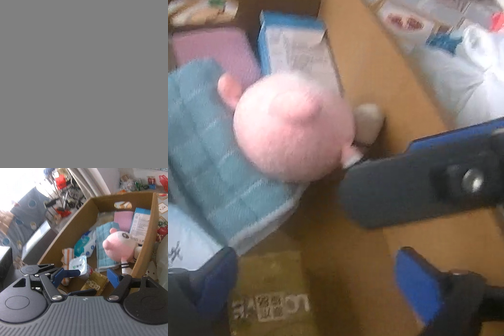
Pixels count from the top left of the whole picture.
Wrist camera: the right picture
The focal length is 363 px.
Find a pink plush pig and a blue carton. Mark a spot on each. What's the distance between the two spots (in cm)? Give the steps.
Pink plush pig: pixel (291, 125), depth ≈ 20.8 cm
Blue carton: pixel (294, 43), depth ≈ 33.7 cm
Difference in the image plane ≈ 9.8 cm
Depth difference = 33.7 − 20.8 = 12.9 cm
Straight-line distance = √(difference in the image plane² + depth difference²) = √(9.8² + 12.9²) = 16.2 cm
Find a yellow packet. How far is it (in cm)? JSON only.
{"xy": [272, 304], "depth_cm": 20.2}
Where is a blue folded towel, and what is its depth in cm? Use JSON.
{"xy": [212, 154], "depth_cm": 25.2}
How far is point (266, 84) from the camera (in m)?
0.23
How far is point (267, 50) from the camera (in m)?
0.32
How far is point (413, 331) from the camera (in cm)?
22.0
